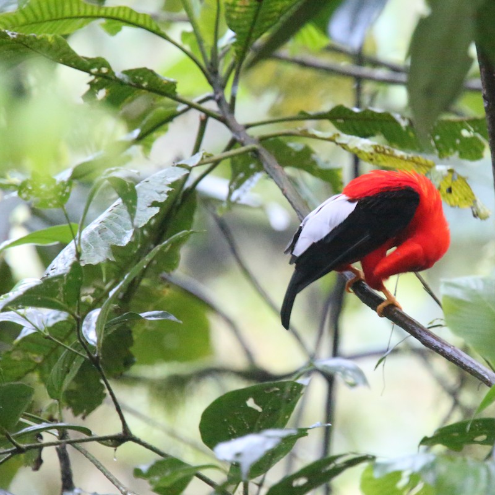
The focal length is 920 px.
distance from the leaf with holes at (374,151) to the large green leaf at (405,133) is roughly 0.13 m
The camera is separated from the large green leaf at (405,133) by 1.28 m.
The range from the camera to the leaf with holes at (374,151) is 1.16 m.
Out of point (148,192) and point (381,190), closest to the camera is point (148,192).
